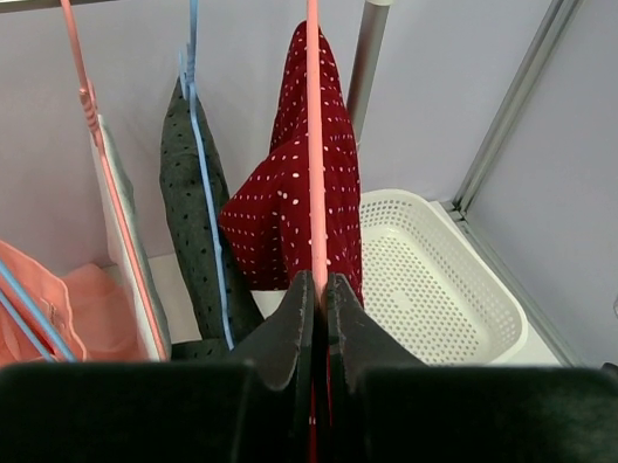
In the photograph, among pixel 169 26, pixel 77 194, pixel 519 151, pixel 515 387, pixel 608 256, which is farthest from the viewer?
pixel 519 151

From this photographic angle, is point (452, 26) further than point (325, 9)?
Yes

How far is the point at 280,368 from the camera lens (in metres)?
0.075

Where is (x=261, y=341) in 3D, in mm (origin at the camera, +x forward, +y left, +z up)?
(90, 9, -22)

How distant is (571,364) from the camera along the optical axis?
75.5 cm

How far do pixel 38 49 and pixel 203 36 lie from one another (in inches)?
6.57

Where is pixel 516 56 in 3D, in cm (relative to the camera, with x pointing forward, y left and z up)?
(72.6, -34.2, 28.8)

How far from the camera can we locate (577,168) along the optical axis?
71.4 centimetres

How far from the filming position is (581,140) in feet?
2.287

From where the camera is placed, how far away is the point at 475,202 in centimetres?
94.5

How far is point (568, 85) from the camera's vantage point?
2.289ft

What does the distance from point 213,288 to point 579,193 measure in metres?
0.640

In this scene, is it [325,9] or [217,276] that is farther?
[325,9]

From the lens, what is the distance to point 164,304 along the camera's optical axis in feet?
2.343

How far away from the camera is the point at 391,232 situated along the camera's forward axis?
0.860m

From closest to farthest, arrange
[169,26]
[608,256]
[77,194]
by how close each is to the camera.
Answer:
[169,26] < [77,194] < [608,256]

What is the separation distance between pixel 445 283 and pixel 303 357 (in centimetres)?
75.6

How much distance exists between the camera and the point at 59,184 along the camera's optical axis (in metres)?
0.598

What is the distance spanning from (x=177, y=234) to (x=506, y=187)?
0.689 m

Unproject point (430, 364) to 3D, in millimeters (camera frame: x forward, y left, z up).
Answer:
(691, -186, -204)

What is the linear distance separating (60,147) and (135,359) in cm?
29.5

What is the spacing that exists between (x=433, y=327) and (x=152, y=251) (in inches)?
18.68

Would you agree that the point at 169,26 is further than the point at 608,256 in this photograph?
No
